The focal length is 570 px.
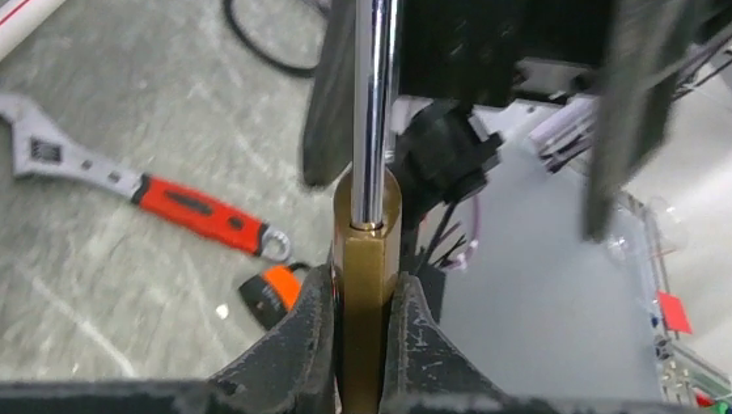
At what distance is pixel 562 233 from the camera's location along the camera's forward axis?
782mm

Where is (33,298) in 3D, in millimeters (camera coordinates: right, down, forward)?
(-215, 59, 374)

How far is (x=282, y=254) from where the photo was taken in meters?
0.49

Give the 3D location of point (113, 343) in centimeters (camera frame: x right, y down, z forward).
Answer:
(-16.9, 9.2, 38.7)

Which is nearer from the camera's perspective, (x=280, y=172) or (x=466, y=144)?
(x=466, y=144)

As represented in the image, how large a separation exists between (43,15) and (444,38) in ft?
1.38

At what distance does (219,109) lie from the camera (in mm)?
545

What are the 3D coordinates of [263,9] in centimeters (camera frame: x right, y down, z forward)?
(-11.6, -22.6, 65.9)

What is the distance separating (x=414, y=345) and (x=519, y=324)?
573mm

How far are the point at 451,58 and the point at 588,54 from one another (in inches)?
1.73

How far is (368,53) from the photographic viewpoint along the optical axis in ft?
0.35

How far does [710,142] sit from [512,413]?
1.21 metres

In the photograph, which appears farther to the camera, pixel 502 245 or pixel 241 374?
pixel 502 245

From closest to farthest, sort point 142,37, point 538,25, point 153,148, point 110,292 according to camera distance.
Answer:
point 538,25 → point 110,292 → point 153,148 → point 142,37

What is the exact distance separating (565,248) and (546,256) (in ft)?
0.17

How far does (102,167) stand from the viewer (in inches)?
17.17

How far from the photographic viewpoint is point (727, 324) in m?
1.55

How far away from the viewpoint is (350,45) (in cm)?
13.2

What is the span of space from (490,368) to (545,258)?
21.7cm

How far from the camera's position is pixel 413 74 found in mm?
190

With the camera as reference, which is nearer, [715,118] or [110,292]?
[110,292]

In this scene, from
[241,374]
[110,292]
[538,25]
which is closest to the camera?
[241,374]

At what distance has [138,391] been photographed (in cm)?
3.7
